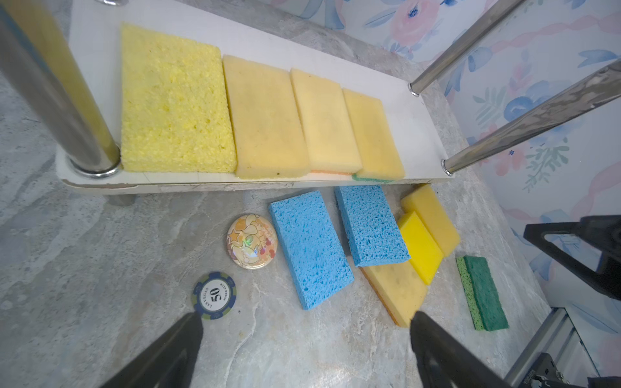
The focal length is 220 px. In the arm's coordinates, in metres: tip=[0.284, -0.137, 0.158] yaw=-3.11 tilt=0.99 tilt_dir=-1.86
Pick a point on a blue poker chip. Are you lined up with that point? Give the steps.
Blue poker chip: pixel (214, 294)
Spot straight below the gripper: (236, 318)
Error right in the picture: about -0.024 m
Error up in the picture: about 0.020 m
Picture right, in the arm's axes = (cos(yaw), sin(yaw)) = (cos(-3.11), sin(-3.11)) = (-1.000, -0.032)
Picture up, in the arm's axes = (-sin(yaw), cos(yaw)) = (0.032, -1.000)
Move = error right * picture right + error up * picture up = -0.024 * (-1.000, -0.032) + 0.020 * (0.032, -1.000) = (0.025, -0.019) m
Goal = tip + move = (0.284, -0.137) + (0.025, -0.019) = (0.309, -0.156) m
Length of the move = sqrt(0.025^2 + (-0.019)^2) = 0.031 m
Lined up (within 0.02 m)? 0.031 >= 0.02, so no
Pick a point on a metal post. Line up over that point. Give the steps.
Metal post: pixel (548, 112)
Spot straight below the gripper: (236, 318)
Error right in the picture: about 0.320 m
Error up in the picture: about 0.216 m
Picture right, in the arm's axes = (cos(yaw), sin(yaw)) = (cos(-3.11), sin(-3.11)) = (-1.000, -0.032)
Picture up, in the arm's axes = (-sin(yaw), cos(yaw)) = (0.032, -1.000)
Move = error right * picture right + error up * picture up = 0.320 * (-1.000, -0.032) + 0.216 * (0.032, -1.000) = (-0.313, -0.226) m
Goal = tip + move = (0.284, -0.137) + (-0.313, -0.226) = (-0.029, -0.363) m
Length of the move = sqrt((-0.313)^2 + (-0.226)^2) = 0.386 m
Already lined up (within 0.02 m)? 0.386 >= 0.02, so no
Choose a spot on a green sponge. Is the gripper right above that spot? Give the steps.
Green sponge: pixel (466, 282)
Spot straight below the gripper: (236, 318)
Error right in the picture: about 0.399 m
Error up in the picture: about 0.048 m
Picture right, in the arm's axes = (cos(yaw), sin(yaw)) = (cos(-3.11), sin(-3.11)) = (-1.000, -0.032)
Picture up, in the arm's axes = (-sin(yaw), cos(yaw)) = (0.032, -1.000)
Move = error right * picture right + error up * picture up = 0.399 * (-1.000, -0.032) + 0.048 * (0.032, -1.000) = (-0.397, -0.061) m
Goal = tip + move = (0.284, -0.137) + (-0.397, -0.061) = (-0.113, -0.198) m
Length of the move = sqrt((-0.397)^2 + (-0.061)^2) = 0.402 m
Lined up (within 0.02 m)? 0.402 >= 0.02, so no
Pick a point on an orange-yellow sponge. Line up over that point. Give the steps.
Orange-yellow sponge: pixel (421, 202)
Spot straight below the gripper: (236, 318)
Error right in the picture: about 0.288 m
Error up in the picture: about 0.164 m
Picture right, in the arm's axes = (cos(yaw), sin(yaw)) = (cos(-3.11), sin(-3.11)) = (-1.000, -0.032)
Picture up, in the arm's axes = (-sin(yaw), cos(yaw)) = (0.032, -1.000)
Move = error right * picture right + error up * picture up = 0.288 * (-1.000, -0.032) + 0.164 * (0.032, -1.000) = (-0.283, -0.173) m
Goal = tip + move = (0.284, -0.137) + (-0.283, -0.173) = (0.001, -0.310) m
Length of the move = sqrt((-0.283)^2 + (-0.173)^2) = 0.332 m
Already lined up (within 0.02 m)? 0.332 >= 0.02, so no
